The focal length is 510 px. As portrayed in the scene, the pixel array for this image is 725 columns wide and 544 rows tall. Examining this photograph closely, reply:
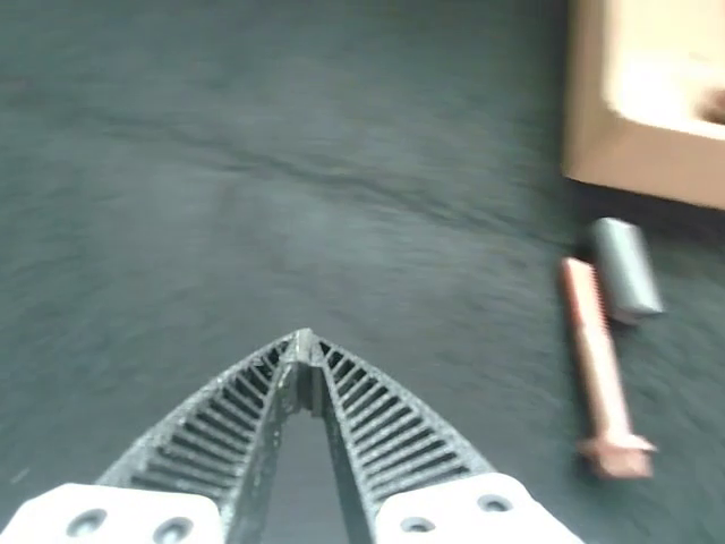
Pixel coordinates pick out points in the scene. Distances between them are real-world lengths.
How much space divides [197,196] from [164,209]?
0.015 metres

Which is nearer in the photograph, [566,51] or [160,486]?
[160,486]

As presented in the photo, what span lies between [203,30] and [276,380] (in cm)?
22.7

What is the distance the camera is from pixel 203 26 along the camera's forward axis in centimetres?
27.0

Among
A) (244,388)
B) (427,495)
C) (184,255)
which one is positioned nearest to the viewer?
(427,495)

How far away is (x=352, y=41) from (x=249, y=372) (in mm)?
213

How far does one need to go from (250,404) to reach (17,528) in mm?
40

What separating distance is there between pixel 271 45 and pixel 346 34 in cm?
4.0

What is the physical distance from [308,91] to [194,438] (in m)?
0.201

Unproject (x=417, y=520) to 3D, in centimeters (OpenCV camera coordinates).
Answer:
(0.9, 3.6, 7.2)

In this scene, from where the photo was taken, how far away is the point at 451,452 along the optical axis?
8.7cm

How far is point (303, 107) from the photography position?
0.251 m

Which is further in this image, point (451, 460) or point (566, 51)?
point (566, 51)

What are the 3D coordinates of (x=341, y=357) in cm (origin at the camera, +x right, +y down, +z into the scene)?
(-0.2, 2.2, 11.9)

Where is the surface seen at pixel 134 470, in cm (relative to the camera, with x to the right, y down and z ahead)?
(-3.5, 3.3, 8.2)

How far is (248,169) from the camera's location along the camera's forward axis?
234 millimetres

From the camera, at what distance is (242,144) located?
0.240m

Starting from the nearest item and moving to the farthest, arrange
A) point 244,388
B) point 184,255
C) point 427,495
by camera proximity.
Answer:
1. point 427,495
2. point 244,388
3. point 184,255

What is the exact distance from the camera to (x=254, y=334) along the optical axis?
0.662ft

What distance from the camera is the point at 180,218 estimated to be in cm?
22.2

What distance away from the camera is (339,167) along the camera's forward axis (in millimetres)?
237

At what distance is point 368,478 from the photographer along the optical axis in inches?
3.25

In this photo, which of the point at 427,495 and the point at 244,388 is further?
the point at 244,388
